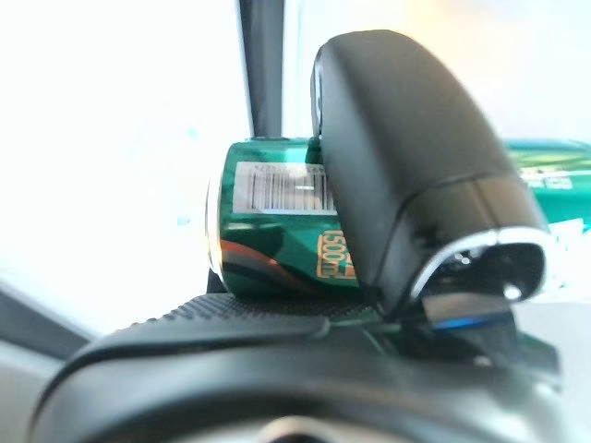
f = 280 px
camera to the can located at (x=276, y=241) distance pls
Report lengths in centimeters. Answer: roughly 8.0 cm
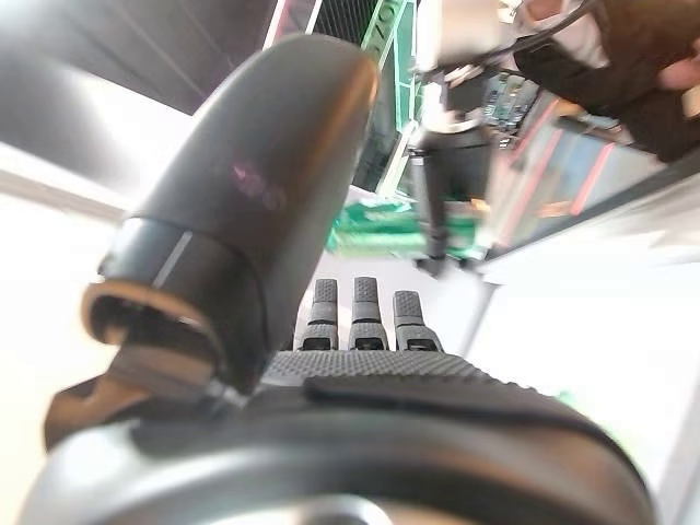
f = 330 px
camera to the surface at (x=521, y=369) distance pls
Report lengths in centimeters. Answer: roughly 74.8 cm
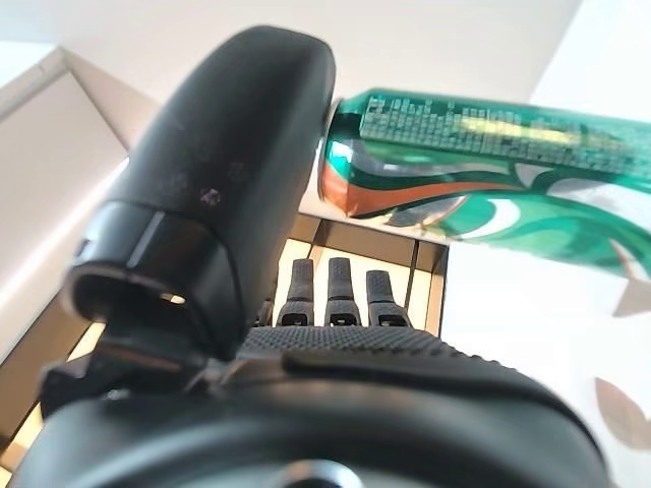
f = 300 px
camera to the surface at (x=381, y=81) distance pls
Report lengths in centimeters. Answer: roughly 39.4 cm
